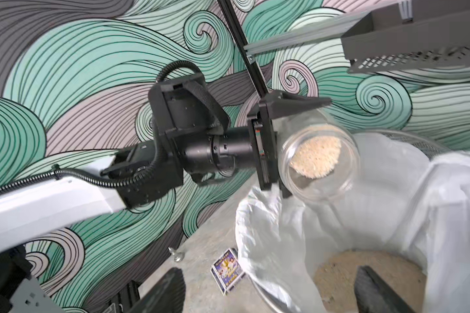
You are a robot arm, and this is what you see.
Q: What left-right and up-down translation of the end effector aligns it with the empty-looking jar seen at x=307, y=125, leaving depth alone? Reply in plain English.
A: The sideways and vertical offset from the gripper's axis to the empty-looking jar seen at x=307, y=125 is 4.1 cm right and 1.0 cm up.
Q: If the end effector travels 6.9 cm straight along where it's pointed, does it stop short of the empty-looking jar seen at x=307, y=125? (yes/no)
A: yes
